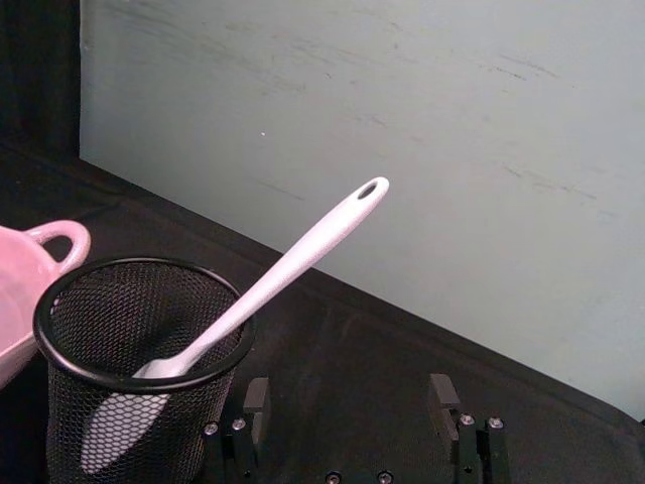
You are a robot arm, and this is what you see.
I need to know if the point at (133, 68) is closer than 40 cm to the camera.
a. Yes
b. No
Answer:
b
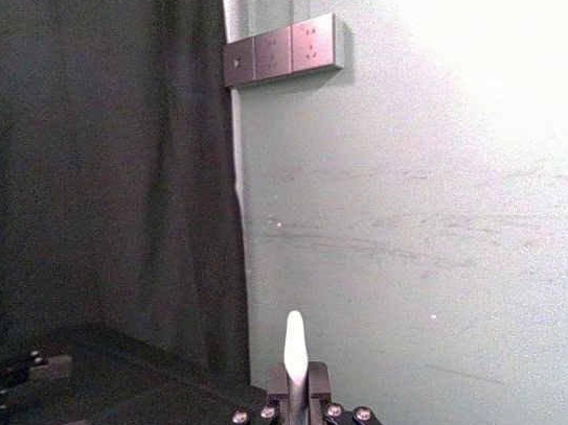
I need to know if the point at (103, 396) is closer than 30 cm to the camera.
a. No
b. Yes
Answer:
a
